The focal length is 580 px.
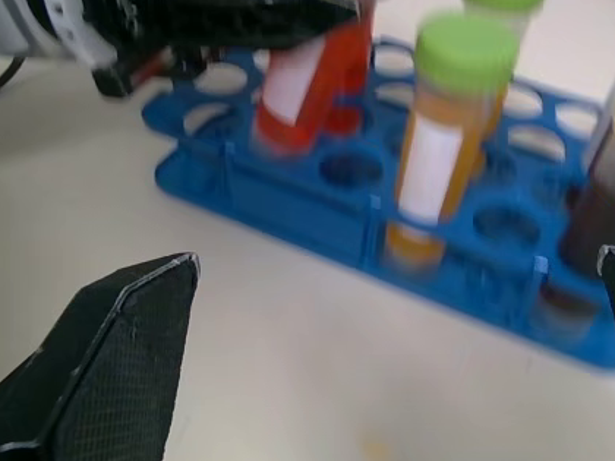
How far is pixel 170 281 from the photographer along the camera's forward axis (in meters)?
0.089

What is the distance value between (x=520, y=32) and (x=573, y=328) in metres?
0.127

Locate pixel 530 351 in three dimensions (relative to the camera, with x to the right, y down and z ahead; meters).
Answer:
(0.097, 0.053, 0.246)

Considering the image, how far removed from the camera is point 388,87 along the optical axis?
1.004 ft

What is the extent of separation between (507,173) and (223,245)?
13.8 cm

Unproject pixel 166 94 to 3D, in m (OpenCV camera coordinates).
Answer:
(-0.069, -0.067, 0.291)

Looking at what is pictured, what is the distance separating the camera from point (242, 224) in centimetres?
28.5

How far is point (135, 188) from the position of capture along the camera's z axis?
1.006 ft

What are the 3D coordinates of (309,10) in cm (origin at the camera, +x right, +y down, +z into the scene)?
(0.1, -8.1, 21.2)

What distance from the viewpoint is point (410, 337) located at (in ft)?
0.822

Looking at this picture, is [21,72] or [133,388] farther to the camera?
[21,72]

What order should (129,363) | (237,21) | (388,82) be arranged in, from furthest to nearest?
(388,82) > (237,21) > (129,363)

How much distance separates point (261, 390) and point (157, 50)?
14.4 cm

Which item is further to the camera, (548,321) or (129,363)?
(548,321)

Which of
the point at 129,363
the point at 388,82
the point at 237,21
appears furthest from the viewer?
the point at 388,82

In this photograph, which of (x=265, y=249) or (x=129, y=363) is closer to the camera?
(x=129, y=363)

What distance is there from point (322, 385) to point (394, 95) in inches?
6.21

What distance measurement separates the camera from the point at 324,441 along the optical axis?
217mm

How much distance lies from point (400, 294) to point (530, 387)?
0.069 m

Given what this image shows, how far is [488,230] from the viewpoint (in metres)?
0.245

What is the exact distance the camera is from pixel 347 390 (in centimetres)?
23.3

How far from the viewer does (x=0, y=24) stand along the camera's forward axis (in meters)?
0.248

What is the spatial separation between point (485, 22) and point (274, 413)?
165mm
